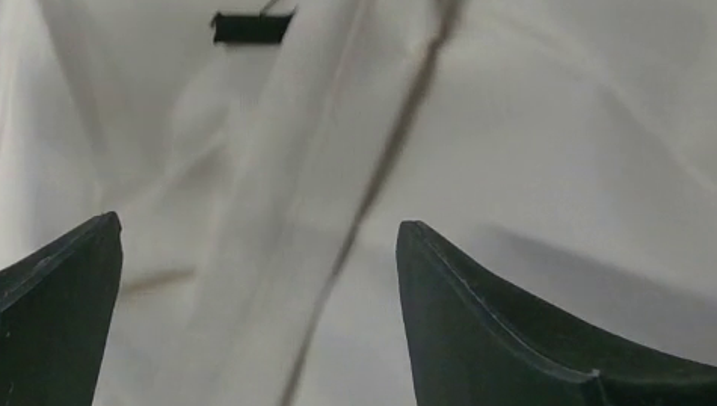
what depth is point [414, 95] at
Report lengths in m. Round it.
0.21
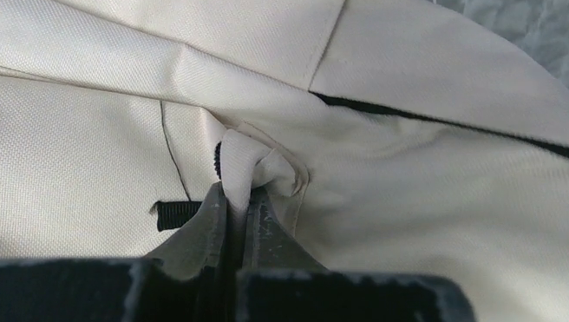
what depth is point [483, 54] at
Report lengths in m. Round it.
0.16
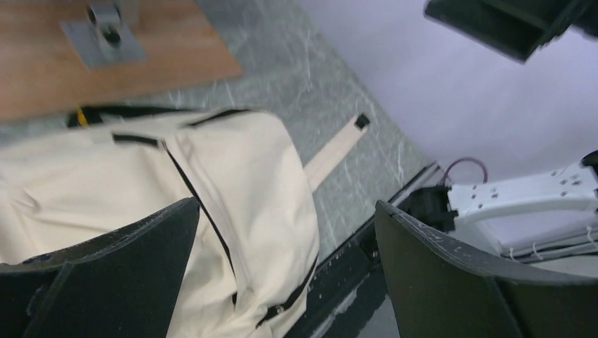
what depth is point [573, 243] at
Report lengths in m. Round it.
0.65
